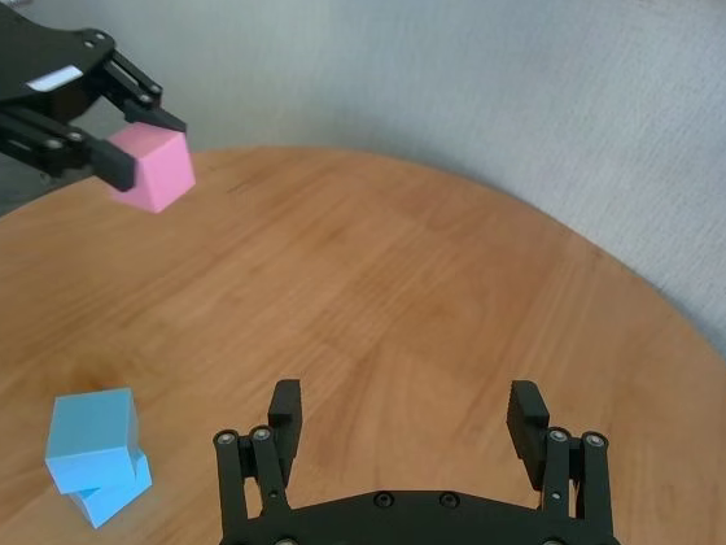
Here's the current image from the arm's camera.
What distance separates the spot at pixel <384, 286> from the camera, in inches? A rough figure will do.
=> 16 in
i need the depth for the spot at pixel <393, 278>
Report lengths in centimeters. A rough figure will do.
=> 41 cm
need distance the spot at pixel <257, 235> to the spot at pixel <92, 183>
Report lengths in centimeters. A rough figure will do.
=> 15 cm
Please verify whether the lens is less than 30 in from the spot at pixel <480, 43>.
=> yes
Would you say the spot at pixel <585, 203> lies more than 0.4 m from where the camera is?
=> yes
